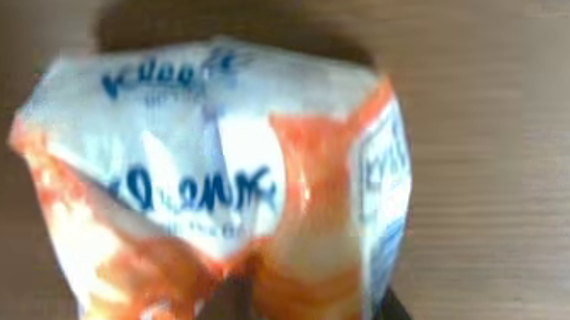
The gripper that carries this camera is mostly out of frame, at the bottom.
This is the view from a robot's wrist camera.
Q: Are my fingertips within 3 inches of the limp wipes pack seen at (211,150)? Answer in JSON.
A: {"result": true}
